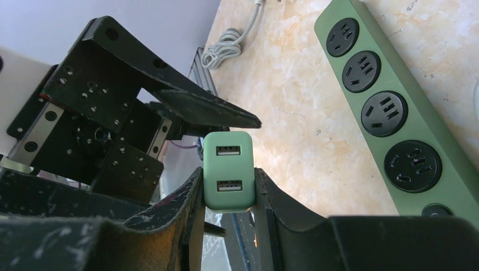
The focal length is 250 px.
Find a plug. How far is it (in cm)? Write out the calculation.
Position in the image: (228, 163)
Opposite edges: (227, 131), (230, 212)
Size in the image = √((230 − 227)² + (212 − 131)²) = 81 px
Actual size ≈ 4.0 cm
Distance = focal length × actual size / size in the image = 250 × 4.0 / 81 = 12.3 cm
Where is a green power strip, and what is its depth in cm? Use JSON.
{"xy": [426, 167], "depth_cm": 15.8}
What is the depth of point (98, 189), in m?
0.163
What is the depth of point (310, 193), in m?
0.288
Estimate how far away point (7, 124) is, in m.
0.134
